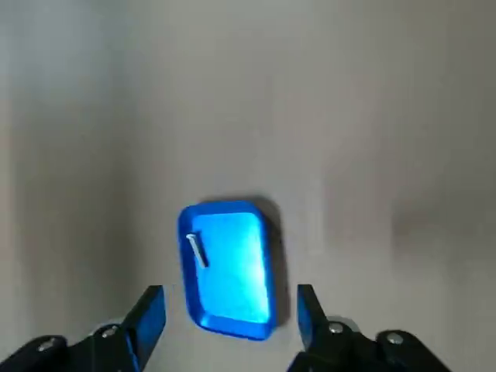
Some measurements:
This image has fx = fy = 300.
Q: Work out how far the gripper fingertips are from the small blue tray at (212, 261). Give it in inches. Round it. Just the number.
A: 4
